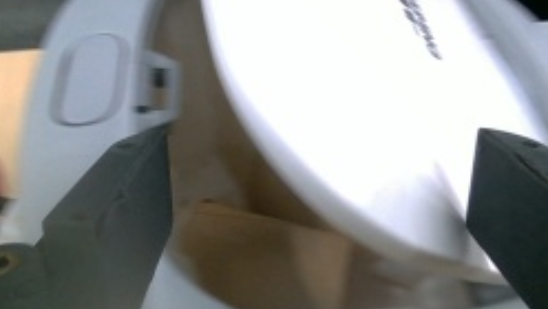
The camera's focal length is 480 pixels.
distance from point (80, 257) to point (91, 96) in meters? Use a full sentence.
Going straight from point (80, 257) to point (91, 96) covers 0.098 m.

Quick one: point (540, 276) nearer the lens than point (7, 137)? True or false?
true

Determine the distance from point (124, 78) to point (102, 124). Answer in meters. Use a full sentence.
The straight-line distance between point (124, 78) and point (102, 124) is 0.020 m.

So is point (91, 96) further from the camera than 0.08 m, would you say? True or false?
true

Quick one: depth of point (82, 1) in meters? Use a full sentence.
Measured from the camera, point (82, 1) is 0.184 m away.

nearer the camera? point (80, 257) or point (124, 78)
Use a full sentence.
Looking at point (80, 257) and point (124, 78), what sits nearer the lens is point (80, 257).

